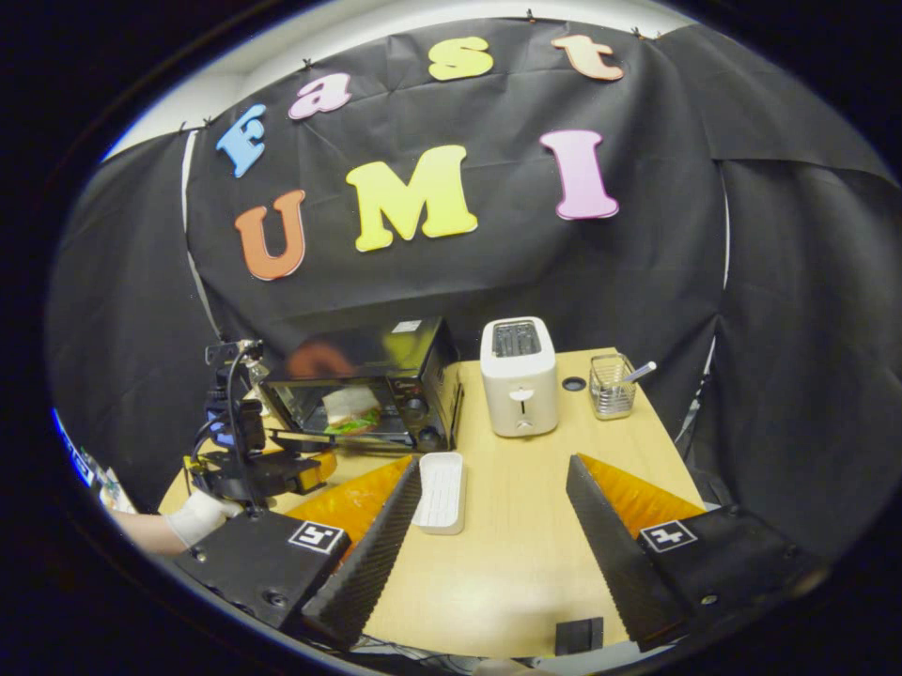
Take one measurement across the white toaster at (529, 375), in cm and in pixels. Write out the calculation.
Actual size ≈ 11.7 cm
Edge pixels: (484, 382), (556, 372)
Size in the image = √((556 − 484)² + (382 − 372)²) = 73 px
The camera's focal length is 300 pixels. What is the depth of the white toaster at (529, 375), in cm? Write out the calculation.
Depth = focal length × actual size ÷ size in the image = 300 × 11.7 ÷ 73 = 48.1 cm
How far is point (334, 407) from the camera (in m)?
0.539
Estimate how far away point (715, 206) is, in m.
0.596
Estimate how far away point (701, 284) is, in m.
0.735
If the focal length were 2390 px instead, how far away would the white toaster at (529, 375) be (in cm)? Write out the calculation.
Depth = focal length × actual size ÷ size in the image = 2390 × 11.7 ÷ 73 = 383.1 cm
